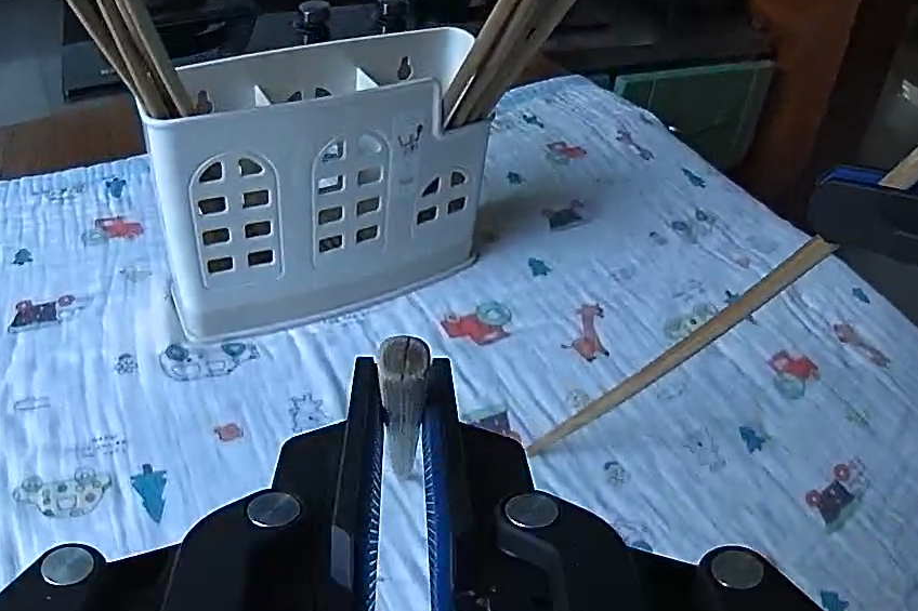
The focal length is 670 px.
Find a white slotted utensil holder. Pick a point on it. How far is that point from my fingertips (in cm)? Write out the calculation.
Where the fingertips would meet: pixel (403, 385), depth ≈ 13.1 cm
White slotted utensil holder: pixel (322, 191), depth ≈ 34.3 cm
Ahead = object depth − fingertip depth = 34.3 − 13.1 = 21.2 cm
Right of the fingertips ≈ -4.2 cm
Down from the fingertips ≈ -4.5 cm
Distance = √(ahead² + right² + down²) = √(21.2² + (-4.2)² + (-4.5)²) = 22.1 cm
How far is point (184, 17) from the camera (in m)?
0.810
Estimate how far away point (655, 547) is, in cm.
27.1
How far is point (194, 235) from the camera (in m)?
0.328
